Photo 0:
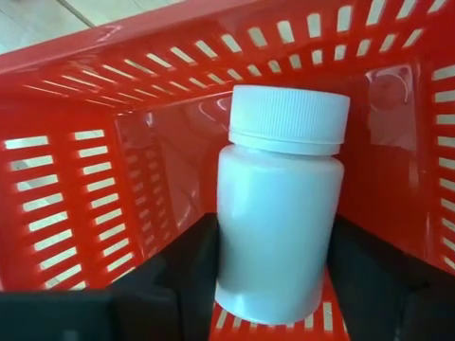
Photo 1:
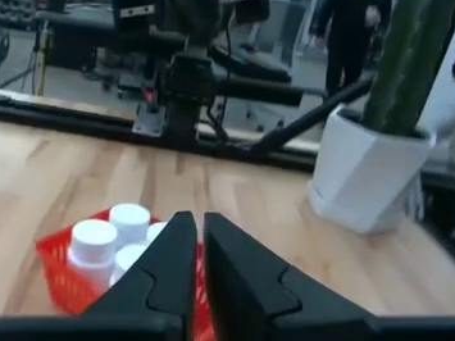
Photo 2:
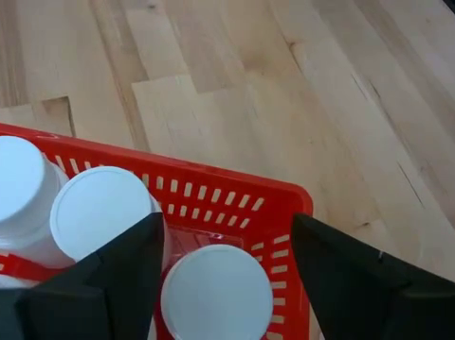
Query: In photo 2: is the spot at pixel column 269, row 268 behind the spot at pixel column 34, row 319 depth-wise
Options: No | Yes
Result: Yes
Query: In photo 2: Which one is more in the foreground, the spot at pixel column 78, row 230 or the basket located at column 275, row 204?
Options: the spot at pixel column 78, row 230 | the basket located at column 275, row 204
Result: the spot at pixel column 78, row 230
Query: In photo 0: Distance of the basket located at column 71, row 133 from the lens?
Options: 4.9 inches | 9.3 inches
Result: 4.9 inches
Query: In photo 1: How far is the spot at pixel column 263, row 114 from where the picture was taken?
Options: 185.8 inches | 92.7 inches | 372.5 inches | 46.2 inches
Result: 46.2 inches
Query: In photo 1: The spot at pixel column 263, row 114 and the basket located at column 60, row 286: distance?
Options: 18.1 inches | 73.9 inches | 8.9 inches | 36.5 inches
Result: 36.5 inches
